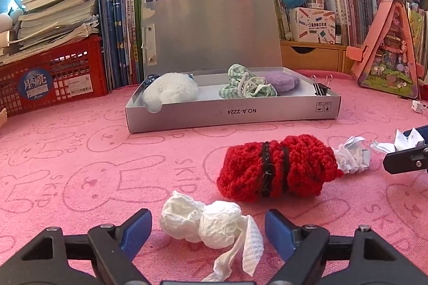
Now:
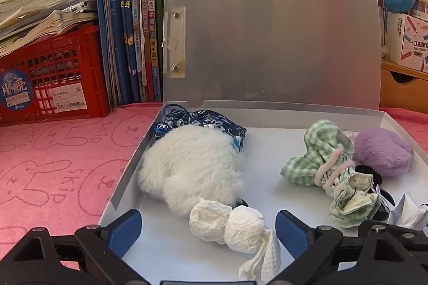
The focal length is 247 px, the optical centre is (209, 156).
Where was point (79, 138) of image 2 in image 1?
[93, 104]
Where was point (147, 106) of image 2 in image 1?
[133, 87]
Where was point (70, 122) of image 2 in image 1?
[81, 101]
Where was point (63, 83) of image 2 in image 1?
[76, 75]
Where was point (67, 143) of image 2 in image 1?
[85, 106]
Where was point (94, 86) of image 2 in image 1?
[99, 75]
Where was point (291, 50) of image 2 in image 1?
[219, 42]
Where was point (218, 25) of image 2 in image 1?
[174, 33]
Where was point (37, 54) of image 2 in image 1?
[57, 56]
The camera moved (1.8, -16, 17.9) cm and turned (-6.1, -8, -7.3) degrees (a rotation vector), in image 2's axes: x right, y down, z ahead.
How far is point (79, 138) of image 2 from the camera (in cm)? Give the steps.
Same point in image 1: (93, 104)
Lens distortion: too large to triangulate
Depth by eye ≈ 29.8 cm
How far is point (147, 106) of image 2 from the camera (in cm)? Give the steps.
Same point in image 1: (133, 87)
Lens distortion: too large to triangulate
Depth by eye ≈ 35.6 cm
